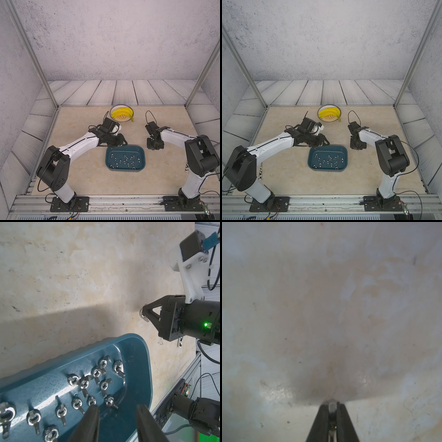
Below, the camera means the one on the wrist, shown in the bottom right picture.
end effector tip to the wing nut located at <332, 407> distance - 0.007 meters
